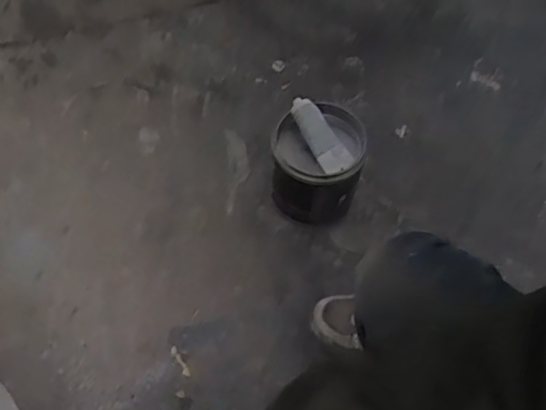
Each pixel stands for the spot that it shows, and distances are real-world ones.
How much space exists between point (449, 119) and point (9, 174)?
818mm

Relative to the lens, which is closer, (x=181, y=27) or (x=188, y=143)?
(x=188, y=143)

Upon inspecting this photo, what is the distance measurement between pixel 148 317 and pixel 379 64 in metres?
0.683

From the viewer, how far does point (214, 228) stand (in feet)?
3.219

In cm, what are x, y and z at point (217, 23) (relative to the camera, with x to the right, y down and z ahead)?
(-11.7, -38.0, 122.1)

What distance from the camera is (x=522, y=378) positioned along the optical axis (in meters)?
0.322

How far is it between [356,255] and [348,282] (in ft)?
0.197

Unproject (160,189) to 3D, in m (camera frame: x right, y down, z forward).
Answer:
(-0.190, -0.025, 0.985)

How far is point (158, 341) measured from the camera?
34.70 inches

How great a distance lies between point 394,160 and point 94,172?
0.537 metres

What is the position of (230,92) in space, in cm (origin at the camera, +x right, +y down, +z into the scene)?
(-8.7, -22.9, 118.7)

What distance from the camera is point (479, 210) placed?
105.2 centimetres

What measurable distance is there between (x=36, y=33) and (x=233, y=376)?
84.0 centimetres

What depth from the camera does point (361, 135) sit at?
0.911 meters

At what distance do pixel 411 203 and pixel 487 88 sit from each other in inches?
12.27

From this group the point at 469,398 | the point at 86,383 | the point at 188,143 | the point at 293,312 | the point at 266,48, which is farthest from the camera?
the point at 266,48

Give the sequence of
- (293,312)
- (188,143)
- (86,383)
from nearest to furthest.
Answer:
(86,383) → (293,312) → (188,143)

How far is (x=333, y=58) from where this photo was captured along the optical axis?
1.235 m

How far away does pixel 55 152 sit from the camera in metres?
1.019

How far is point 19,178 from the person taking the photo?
3.291ft

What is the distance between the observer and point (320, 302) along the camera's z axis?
93.0cm

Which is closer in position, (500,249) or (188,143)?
(500,249)

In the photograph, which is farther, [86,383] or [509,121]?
[509,121]
